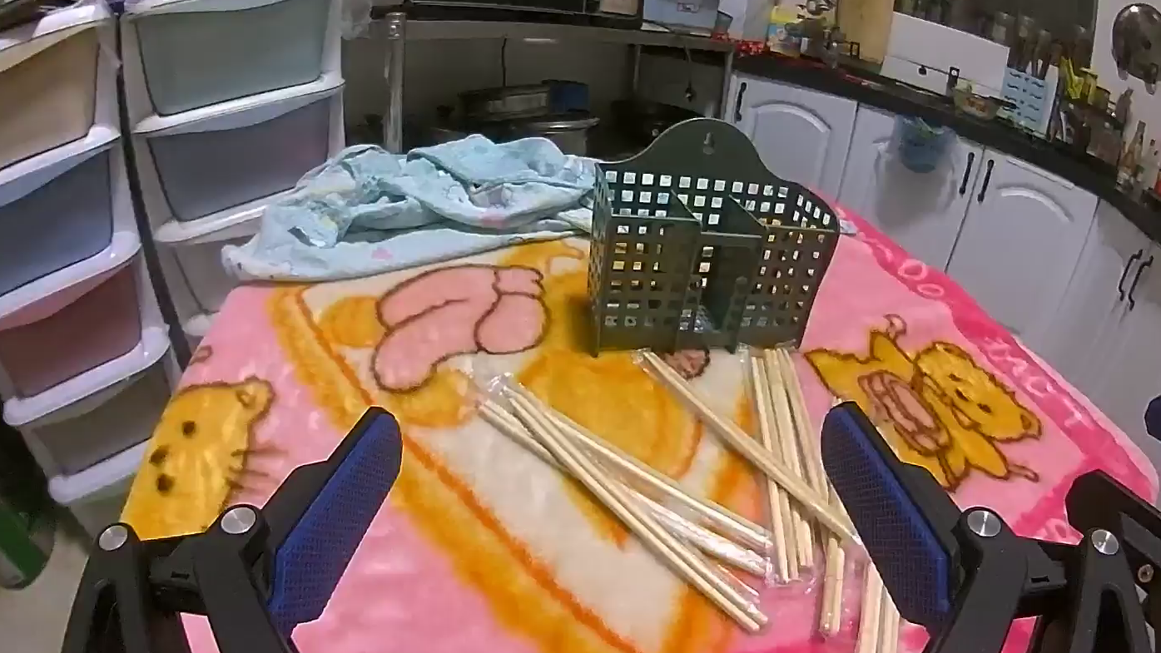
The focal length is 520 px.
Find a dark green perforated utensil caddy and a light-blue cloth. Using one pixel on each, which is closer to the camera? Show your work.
Dark green perforated utensil caddy: pixel (753, 247), depth ≈ 35.1 cm
Light-blue cloth: pixel (374, 210), depth ≈ 46.1 cm
Depths: 35.1 < 46.1
Answer: dark green perforated utensil caddy
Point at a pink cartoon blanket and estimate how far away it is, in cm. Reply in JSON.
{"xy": [499, 645], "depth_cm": 17.6}
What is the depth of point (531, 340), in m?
0.378
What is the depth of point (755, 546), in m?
0.232
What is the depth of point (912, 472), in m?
0.078
